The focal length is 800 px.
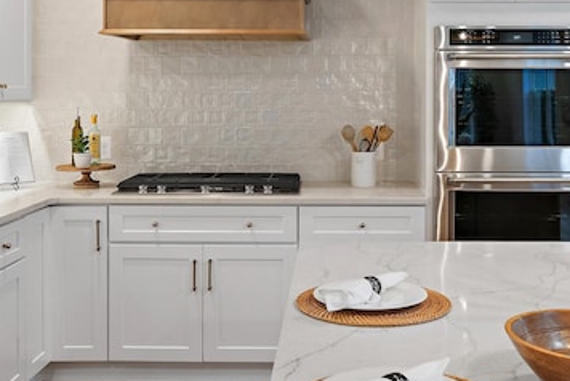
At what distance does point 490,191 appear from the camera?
12.8 ft

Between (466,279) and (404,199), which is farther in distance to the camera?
(404,199)

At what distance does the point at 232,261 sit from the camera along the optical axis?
3827mm

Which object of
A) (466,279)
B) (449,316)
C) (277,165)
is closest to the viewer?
(449,316)

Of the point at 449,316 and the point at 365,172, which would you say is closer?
the point at 449,316

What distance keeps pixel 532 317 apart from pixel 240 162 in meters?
3.06

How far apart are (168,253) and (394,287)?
7.05 feet

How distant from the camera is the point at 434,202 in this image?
12.8 ft

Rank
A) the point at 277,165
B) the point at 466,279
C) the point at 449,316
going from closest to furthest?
1. the point at 449,316
2. the point at 466,279
3. the point at 277,165

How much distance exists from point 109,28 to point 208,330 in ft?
5.04

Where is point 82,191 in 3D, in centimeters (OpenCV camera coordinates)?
(-102, 0, 402)

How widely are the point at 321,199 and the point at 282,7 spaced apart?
0.96m

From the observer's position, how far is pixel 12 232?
3283 mm

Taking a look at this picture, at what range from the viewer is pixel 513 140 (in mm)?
3879

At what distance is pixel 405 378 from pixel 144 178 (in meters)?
3.05

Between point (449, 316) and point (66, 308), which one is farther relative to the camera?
point (66, 308)

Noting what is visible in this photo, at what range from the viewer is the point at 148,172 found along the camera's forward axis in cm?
441

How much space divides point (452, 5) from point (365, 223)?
1126 mm

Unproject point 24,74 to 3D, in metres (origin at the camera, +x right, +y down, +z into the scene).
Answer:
(-1.38, -0.62, 4.20)

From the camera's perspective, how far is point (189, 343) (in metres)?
3.87

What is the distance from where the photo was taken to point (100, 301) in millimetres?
3847

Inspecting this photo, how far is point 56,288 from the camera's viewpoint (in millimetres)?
3816

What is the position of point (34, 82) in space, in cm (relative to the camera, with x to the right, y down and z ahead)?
(-139, -60, 438)
